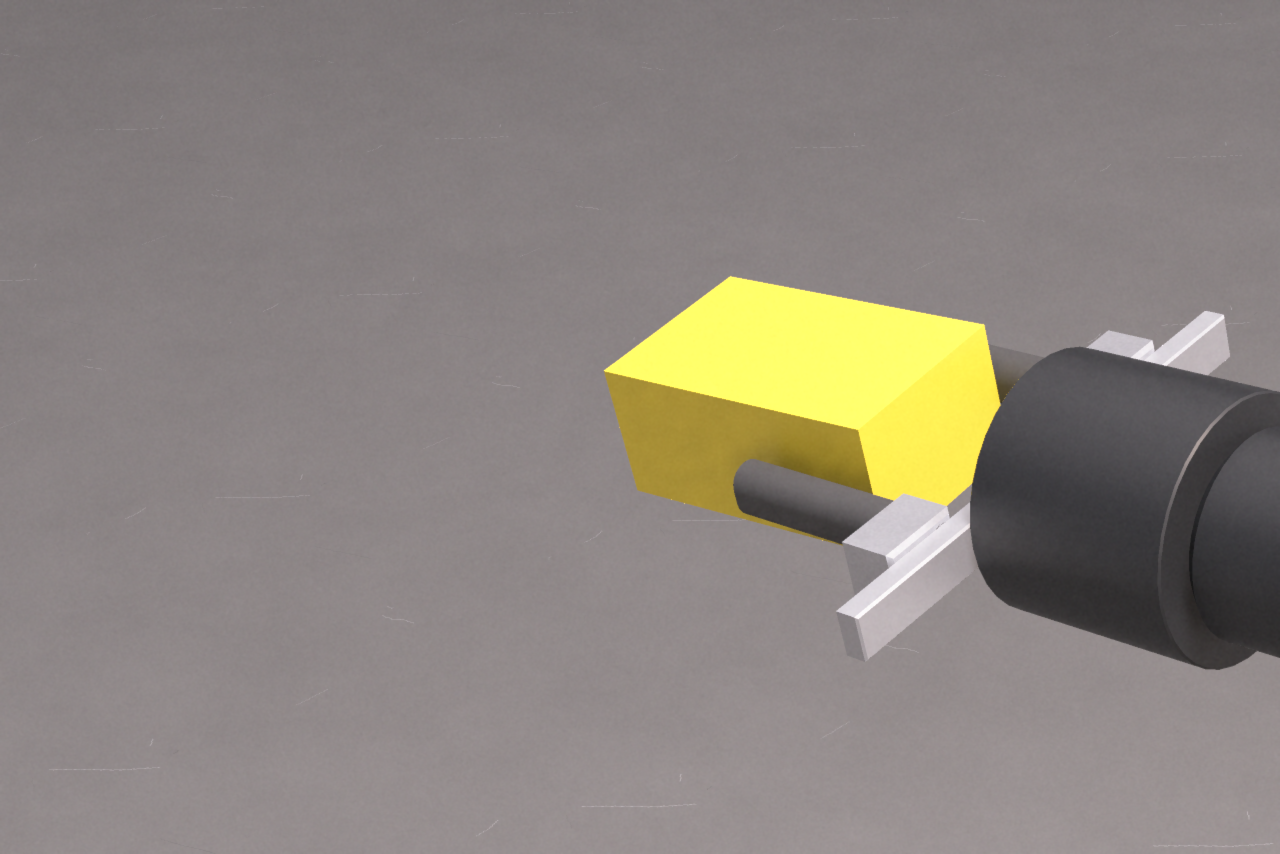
Given the block located at (804, 397) and the spot at (532, 607), the farther one from the lens is the spot at (532, 607).
Relative to the camera, the spot at (393, 86) sits at a depth of 62.1 inches.
The block located at (804, 397) lies at a distance from the spot at (887, 422) of about 0.8 inches.
The spot at (1098, 557) appears at a camera distance of 21.3 inches.
